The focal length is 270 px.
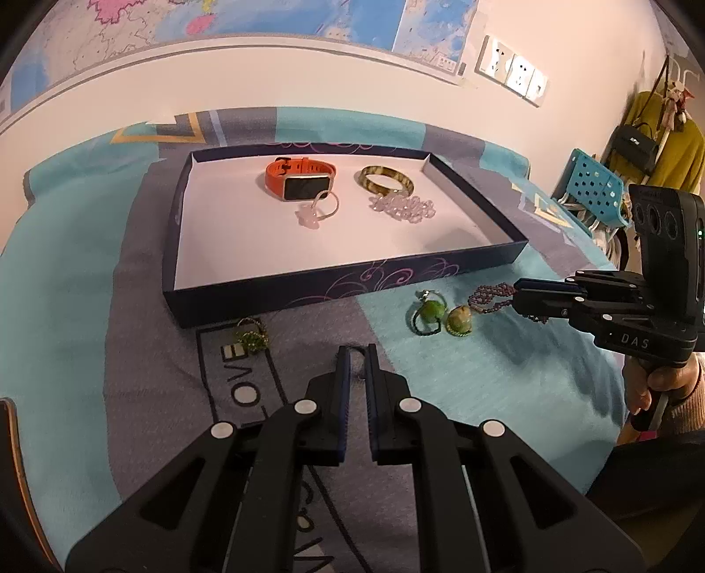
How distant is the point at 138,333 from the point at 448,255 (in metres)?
0.21

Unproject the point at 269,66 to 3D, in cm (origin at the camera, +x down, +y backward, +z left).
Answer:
(-29.1, -26.1, 11.4)

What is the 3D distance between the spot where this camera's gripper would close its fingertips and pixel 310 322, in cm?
3.9

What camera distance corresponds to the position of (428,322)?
0.17 meters

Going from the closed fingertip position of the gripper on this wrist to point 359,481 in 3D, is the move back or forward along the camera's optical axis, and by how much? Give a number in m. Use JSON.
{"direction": "back", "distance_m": 0.028}

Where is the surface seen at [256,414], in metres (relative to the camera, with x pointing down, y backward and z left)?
(0.063, -0.113, 0.047)

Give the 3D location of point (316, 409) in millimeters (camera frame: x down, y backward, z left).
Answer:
(39, -77, 12)

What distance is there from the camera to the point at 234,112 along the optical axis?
28.2 centimetres

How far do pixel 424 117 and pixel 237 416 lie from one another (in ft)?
1.64

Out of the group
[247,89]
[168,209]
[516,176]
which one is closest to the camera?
[168,209]

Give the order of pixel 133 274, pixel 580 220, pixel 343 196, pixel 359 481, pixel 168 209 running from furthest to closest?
pixel 580 220 → pixel 343 196 → pixel 168 209 → pixel 133 274 → pixel 359 481

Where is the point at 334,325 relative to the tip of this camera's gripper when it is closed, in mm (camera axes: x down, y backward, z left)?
(-10, -28, 12)

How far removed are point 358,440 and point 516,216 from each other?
0.36 metres

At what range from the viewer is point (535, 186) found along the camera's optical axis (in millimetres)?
505

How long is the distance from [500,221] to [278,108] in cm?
31.8

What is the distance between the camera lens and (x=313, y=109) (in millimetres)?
327

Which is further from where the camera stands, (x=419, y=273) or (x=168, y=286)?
(x=419, y=273)

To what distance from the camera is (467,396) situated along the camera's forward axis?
14.4 centimetres

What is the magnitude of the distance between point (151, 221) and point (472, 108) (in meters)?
0.55

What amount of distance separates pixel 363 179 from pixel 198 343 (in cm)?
22.2

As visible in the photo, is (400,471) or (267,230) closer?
(400,471)

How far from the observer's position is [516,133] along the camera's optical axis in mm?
496

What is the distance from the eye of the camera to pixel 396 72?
1.073 feet

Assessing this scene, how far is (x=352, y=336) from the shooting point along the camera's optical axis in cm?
15.7

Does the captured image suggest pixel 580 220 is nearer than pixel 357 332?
No

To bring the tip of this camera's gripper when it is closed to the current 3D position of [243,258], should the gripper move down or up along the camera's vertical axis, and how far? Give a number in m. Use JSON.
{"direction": "up", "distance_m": 0.053}

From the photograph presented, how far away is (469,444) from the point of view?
6.6 centimetres
